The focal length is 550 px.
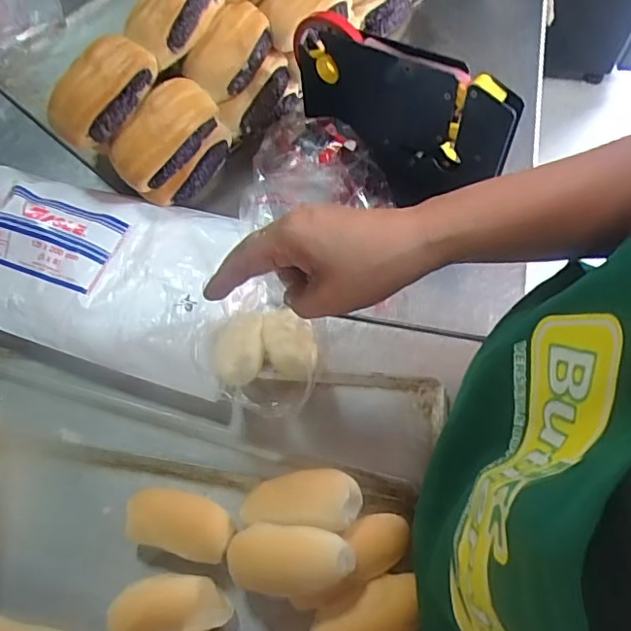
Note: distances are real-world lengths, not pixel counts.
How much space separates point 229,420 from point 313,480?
0.323ft

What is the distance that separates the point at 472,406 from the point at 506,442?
2.8 cm

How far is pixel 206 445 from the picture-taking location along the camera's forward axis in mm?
439

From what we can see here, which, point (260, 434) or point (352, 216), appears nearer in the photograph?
point (352, 216)

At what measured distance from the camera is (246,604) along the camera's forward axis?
15.12 inches

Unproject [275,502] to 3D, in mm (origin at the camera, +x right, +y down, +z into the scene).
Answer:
(-28, 129, 383)

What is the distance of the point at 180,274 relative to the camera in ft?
1.57

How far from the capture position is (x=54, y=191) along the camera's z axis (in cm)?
51.2

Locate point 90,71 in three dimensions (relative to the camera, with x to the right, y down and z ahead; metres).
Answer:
(-0.195, -0.212, 0.479)

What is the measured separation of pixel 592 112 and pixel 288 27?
1278 mm

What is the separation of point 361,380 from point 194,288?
0.529ft

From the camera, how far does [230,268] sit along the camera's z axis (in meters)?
0.34

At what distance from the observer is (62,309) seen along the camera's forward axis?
1.520 ft

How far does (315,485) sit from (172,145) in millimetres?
313

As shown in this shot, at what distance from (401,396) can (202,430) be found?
16.5cm

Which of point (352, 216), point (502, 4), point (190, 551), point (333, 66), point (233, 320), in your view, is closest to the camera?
point (352, 216)

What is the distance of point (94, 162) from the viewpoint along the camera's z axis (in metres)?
0.58

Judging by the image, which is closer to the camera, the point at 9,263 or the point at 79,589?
the point at 79,589

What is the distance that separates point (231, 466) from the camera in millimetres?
430

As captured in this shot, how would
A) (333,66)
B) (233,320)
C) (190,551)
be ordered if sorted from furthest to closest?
(333,66) > (233,320) > (190,551)

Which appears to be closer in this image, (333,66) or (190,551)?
(190,551)

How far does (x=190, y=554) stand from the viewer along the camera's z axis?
386 mm

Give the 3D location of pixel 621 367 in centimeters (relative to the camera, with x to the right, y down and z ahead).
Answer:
(10.8, 1.8, 19.6)
